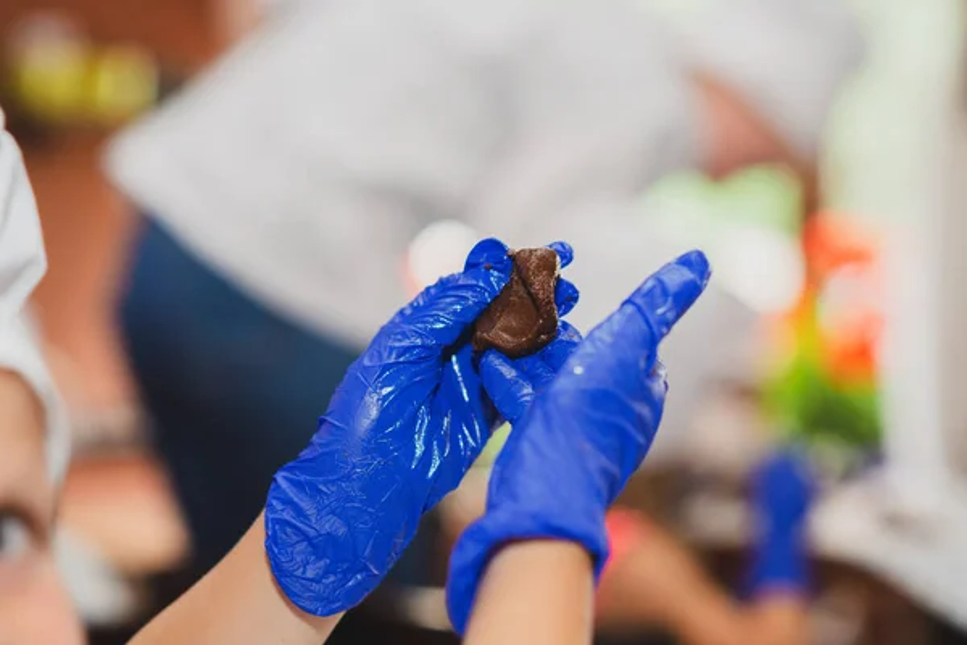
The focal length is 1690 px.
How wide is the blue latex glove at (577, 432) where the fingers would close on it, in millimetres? 77 millimetres.
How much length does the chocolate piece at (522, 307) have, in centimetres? 5 centimetres.
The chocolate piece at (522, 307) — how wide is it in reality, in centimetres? 3 centimetres.
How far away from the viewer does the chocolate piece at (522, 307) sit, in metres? 0.76 metres.
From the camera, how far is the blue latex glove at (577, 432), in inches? 28 inches.
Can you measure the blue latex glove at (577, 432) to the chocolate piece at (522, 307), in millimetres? 73 millimetres.
